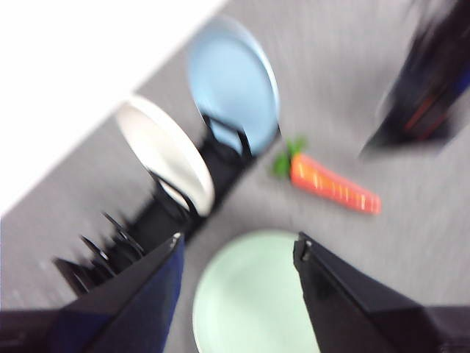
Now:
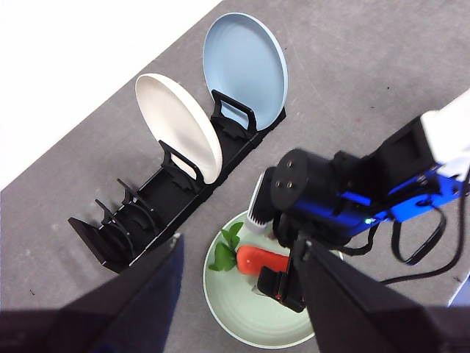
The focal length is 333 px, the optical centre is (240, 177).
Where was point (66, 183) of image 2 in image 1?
[55, 217]
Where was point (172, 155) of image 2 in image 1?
[162, 184]
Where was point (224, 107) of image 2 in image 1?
[214, 127]
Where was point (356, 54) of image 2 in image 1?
[353, 63]
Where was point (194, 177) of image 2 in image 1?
[185, 207]
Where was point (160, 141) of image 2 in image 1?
[148, 170]
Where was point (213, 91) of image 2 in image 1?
[202, 113]
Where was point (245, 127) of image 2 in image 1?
[238, 149]
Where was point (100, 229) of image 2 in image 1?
[90, 269]
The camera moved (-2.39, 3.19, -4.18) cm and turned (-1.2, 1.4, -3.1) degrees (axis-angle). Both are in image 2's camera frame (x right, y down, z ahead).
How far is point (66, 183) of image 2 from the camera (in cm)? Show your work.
In image 1: (55, 217)
Lens distortion: small
Corrected for the turn = (55, 217) rotated by (1.2, -1.4, 3.1) degrees = (43, 200)
Parallax in x = 43 - 66 = -23 px
Pixels from centre = 43 - 240 = -197 px
Depth = (focal length × move right - pixels from centre × move ahead) / parallax = (333 × (-2.39) - (-197) × (-4.18)) / (-23) = (-795.87 - 823.46) / (-23) = -1619.33 / (-23) = 70.4 cm
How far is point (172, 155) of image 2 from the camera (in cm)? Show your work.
In image 1: (162, 184)
Lens distortion: small
Corrected for the turn = (162, 184) rotated by (1.2, -1.4, 3.1) degrees = (153, 173)
Parallax in x = 153 - 172 = -19 px
Pixels from centre = 153 - 240 = -87 px
Depth = (focal length × move right - pixels from centre × move ahead) / parallax = (333 × (-2.39) - (-87) × (-4.18)) / (-19) = (-795.87 - 363.66) / (-19) = -1159.53 / (-19) = 61.0 cm
